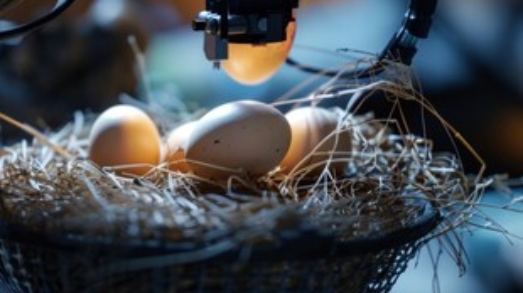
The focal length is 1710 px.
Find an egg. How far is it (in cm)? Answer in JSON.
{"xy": [238, 140], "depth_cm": 93.4}
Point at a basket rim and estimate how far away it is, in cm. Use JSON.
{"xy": [164, 248], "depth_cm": 80.0}
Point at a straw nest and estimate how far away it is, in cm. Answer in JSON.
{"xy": [233, 202], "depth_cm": 85.3}
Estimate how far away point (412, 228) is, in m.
0.849
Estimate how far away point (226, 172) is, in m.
0.941
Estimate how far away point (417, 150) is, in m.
1.009
